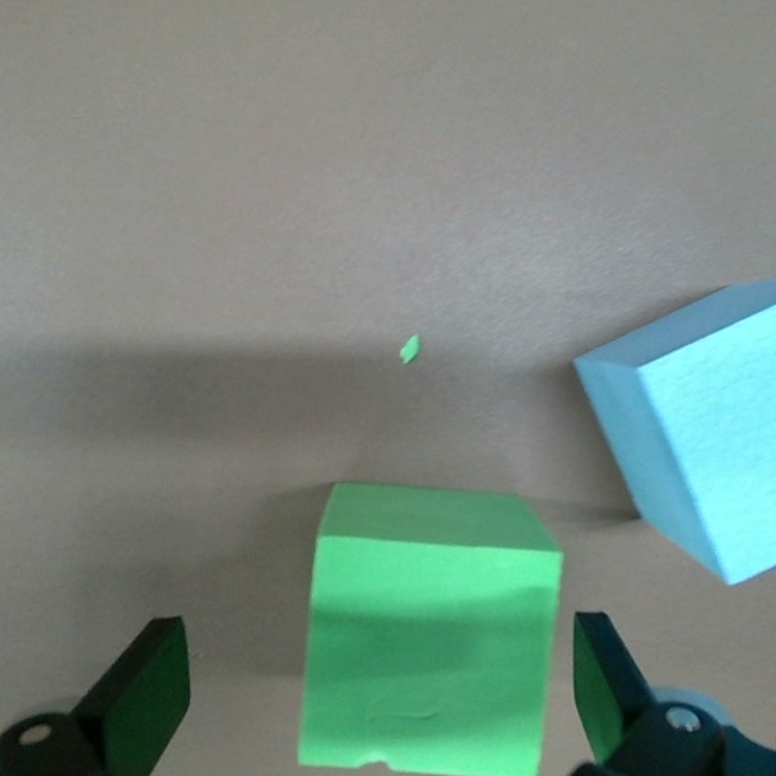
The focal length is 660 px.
Horizontally, relative to the green block located at (431,649), is the blue block located at (761,422) left or right in the picture?
Answer: right
Which vertical direction, in this photo, should the gripper move to put distance between itself and the blue block located at (761,422)?
Answer: down
To bring the green block located at (431,649) over to the blue block located at (761,422), does the robot need to move it down or up in the image?
Answer: up
